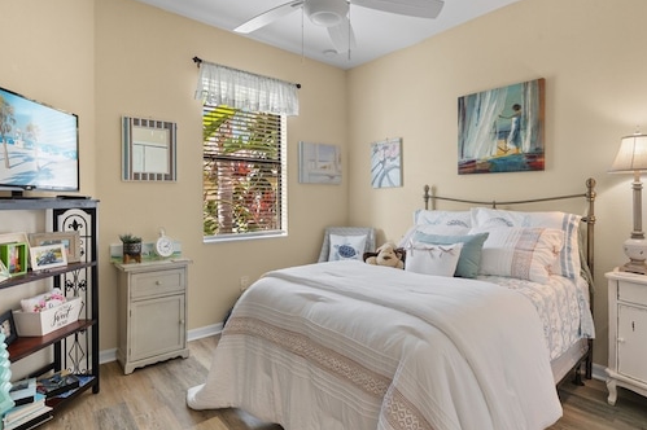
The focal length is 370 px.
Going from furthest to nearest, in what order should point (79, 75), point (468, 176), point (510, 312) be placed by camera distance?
point (468, 176)
point (79, 75)
point (510, 312)

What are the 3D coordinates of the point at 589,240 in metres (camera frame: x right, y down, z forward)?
(1.89, 0.18, 2.54)

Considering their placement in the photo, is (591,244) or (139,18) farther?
(139,18)

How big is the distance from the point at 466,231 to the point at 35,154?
2.84 meters

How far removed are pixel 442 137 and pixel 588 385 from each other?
2.29m

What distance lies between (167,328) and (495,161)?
2.99 m

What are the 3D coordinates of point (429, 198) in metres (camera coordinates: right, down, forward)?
(1.06, -0.16, 3.65)

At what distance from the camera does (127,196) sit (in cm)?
309

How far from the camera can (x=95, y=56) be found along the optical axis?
292 centimetres

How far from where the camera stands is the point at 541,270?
7.30 feet

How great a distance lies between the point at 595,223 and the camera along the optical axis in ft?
8.41

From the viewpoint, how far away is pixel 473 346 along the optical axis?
145cm

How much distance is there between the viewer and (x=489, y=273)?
95.6 inches

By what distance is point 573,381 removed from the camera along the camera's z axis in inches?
98.2

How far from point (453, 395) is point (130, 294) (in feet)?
7.78

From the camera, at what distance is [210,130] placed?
3.60m

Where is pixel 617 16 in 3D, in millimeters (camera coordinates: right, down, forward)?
(2012, -1359, 2418)

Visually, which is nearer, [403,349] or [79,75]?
[403,349]

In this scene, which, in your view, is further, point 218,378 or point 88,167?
point 88,167

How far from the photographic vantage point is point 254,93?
3.72m

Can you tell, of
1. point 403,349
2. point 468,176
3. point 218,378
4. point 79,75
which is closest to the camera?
point 403,349

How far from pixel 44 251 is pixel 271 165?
222cm

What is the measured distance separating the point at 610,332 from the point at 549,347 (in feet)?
2.13
